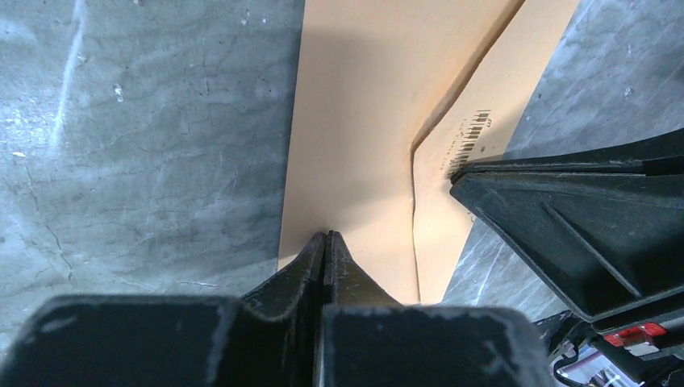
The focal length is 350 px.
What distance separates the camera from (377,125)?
129mm

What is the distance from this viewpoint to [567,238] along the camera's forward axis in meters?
0.145

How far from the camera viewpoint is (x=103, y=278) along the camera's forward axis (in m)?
0.119

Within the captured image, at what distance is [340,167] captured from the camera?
5.24 inches

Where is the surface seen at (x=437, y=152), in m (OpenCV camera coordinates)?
(0.041, -0.018, 0.150)

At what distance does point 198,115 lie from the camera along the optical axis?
0.103 meters

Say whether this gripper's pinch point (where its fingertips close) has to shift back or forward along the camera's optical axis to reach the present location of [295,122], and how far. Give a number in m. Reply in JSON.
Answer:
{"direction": "back", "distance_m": 0.033}

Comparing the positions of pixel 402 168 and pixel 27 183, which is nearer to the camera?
pixel 27 183

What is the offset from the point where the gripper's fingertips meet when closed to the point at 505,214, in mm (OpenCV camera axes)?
(77, -10, 1)

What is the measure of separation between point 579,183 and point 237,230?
13.1 cm

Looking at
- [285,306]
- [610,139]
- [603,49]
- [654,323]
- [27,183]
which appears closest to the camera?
[285,306]

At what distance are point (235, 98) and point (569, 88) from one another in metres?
0.159

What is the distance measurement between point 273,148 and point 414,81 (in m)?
0.056

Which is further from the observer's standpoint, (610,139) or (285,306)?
(610,139)

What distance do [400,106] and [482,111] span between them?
4.3 cm

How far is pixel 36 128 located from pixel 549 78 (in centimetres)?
19.1

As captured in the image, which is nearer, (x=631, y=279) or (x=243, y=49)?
(x=243, y=49)

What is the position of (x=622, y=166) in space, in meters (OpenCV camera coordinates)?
(0.109, -0.011, 0.133)

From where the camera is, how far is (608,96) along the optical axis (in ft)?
0.611

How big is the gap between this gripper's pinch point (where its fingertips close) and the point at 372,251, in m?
0.030

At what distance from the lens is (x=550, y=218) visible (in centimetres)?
14.3

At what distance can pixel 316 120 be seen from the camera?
4.66 inches

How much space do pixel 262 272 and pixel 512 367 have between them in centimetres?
13.0

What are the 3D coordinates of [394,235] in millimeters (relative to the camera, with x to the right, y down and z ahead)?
(26, 19, 169)

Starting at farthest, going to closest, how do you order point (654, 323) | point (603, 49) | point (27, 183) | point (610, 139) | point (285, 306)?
point (610, 139)
point (603, 49)
point (654, 323)
point (27, 183)
point (285, 306)

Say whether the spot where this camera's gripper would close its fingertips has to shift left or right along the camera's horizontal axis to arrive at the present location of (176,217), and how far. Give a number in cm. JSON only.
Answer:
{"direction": "left", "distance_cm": 5.0}

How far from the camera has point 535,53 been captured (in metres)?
0.144
